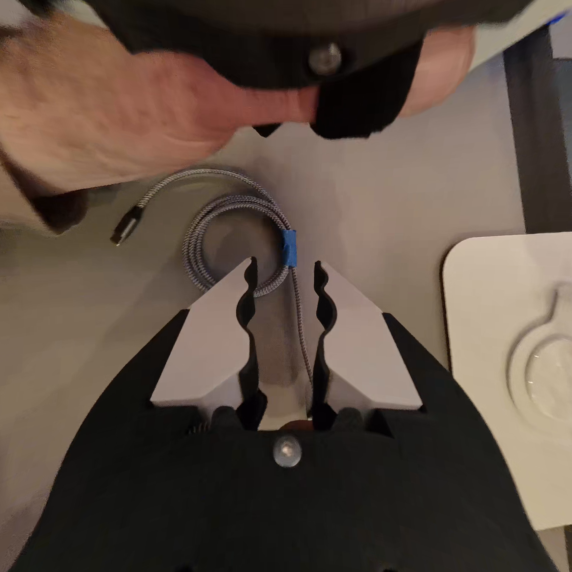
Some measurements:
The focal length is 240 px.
Query: what is distance between point [319, 413] and point [18, 419]
[cm] Digits only.
Result: 20.3
Query: what is distance between point [0, 440] and point [204, 196]
[cm] Digits only.
Result: 21.2
Query: what is distance between point [366, 216] and point [407, 273]
[cm] Digits only.
Result: 5.6
Query: From the camera, how far is point [407, 273] in cm? Digits only.
Result: 18.8
Query: What's the range from the camera to point [18, 419] in cm? Digits only.
Result: 16.0
